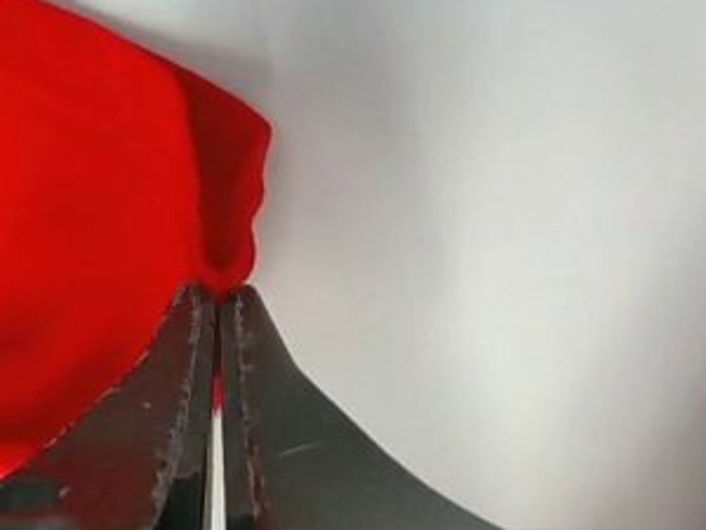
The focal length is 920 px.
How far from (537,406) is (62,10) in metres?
0.132

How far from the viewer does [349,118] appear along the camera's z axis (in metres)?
0.188

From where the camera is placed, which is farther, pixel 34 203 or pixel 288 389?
pixel 34 203

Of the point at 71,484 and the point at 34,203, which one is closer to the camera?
the point at 71,484

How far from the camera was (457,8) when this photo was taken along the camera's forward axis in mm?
177

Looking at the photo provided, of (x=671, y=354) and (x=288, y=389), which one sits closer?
(x=288, y=389)

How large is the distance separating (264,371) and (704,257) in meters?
0.108

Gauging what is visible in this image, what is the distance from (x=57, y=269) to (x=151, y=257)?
0.023m

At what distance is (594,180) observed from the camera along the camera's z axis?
0.605ft

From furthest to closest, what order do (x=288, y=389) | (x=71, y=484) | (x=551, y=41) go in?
(x=551, y=41)
(x=288, y=389)
(x=71, y=484)

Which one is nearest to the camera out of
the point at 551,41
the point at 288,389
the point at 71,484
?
the point at 71,484

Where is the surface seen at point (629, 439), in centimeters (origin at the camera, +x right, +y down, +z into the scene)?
(5.9, 3.7, 20.3)

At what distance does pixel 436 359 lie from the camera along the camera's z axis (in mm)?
204

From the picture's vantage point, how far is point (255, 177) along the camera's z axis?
0.613 ft

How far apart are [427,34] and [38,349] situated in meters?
0.109

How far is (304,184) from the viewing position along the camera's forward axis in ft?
0.638

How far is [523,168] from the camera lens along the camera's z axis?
186 mm

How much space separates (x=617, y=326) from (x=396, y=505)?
0.127 m

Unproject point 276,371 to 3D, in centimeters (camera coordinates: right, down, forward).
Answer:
(-0.9, 1.3, 11.3)

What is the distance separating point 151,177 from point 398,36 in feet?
0.188

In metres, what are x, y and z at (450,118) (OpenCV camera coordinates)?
(0.019, -0.029, 0.185)

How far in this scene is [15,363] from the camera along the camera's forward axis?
0.204 metres

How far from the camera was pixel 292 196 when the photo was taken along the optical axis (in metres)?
0.196
